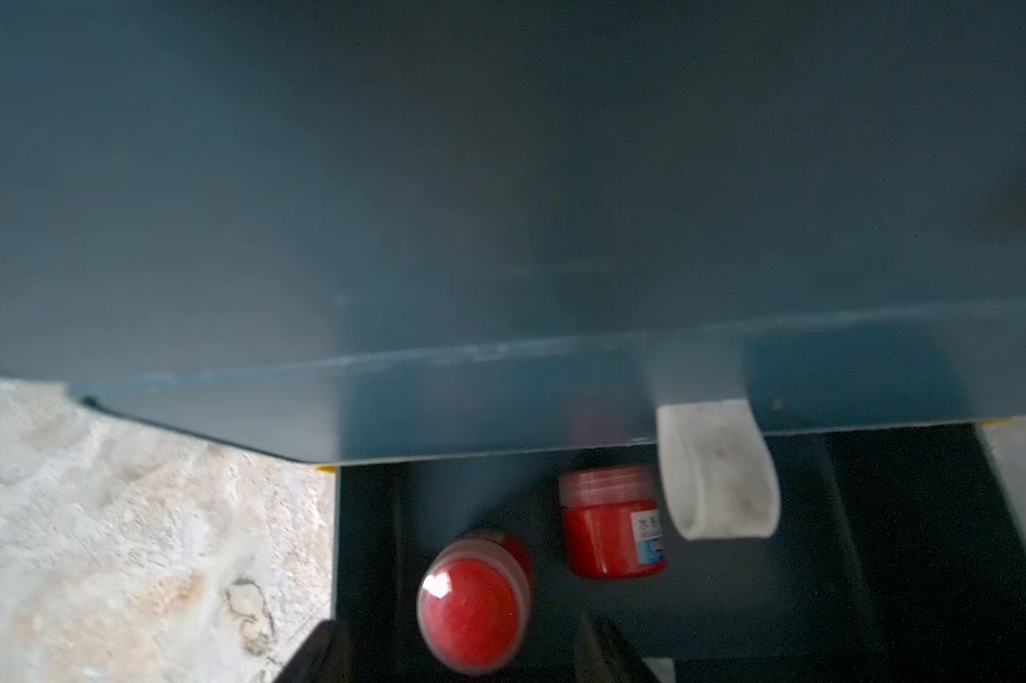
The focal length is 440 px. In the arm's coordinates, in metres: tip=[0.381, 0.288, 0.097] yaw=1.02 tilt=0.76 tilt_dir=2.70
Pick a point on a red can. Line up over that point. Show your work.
Red can: at (613, 533)
Spot straight below the gripper: (469, 611)
Offset right in the picture ≈ 0.047 m
Offset up in the picture ≈ 0.022 m
Picture right, in the arm's axes = (cos(yaw), sin(yaw)) = (cos(1.02), sin(1.02)) = (0.523, 0.852)
Picture up, in the arm's axes = (-sin(yaw), cos(yaw)) = (-0.852, 0.523)
Move = offset right × picture right + offset up × picture up = 0.047 × (0.523, 0.852) + 0.022 × (-0.852, 0.523) = (0.006, 0.052) m
Target = tip + move = (0.381, 0.288) + (0.006, 0.052) = (0.387, 0.340) m
Length of the move = √(0.006² + 0.052²) = 0.052 m
Already lined up (within 0.02 m)? 0.052 ≥ 0.02, so no
